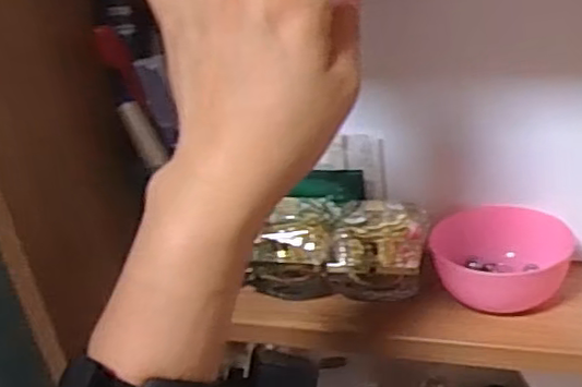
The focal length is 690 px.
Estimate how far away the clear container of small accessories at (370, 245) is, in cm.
44.7
